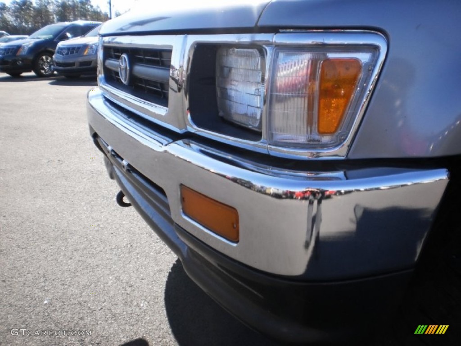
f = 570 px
[request] Edge to edge, how wide is the amber turn signal light near (335, 92)? In mm, please. Tell me briefly.
[reply] 54 millimeters wide.
[request] Estimate the physical length of the amber turn signal light near (335, 92) from the picture. In mm, please. Tell me briefly.
[reply] Approximately 124 millimeters.
